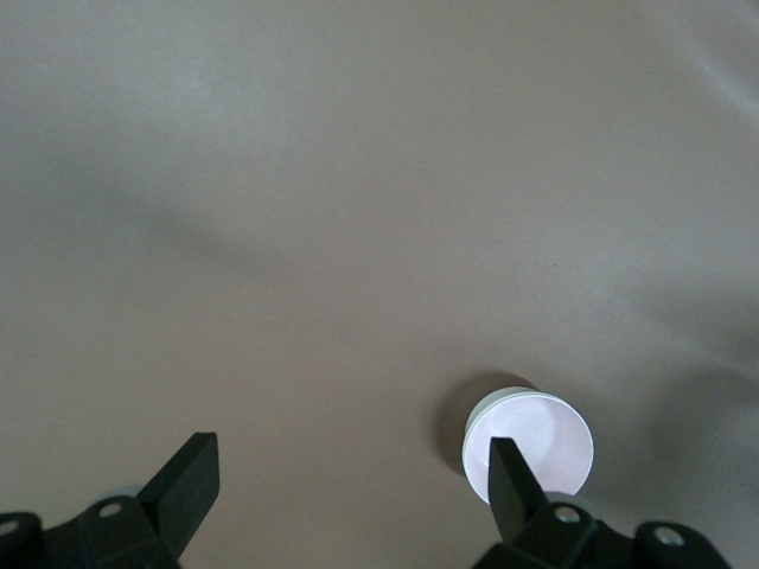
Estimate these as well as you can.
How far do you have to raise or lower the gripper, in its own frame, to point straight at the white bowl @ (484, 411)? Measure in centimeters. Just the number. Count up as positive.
-6.8
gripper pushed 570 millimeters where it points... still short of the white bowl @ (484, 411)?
No
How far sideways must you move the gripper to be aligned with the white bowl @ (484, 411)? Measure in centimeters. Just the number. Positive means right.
+10.0
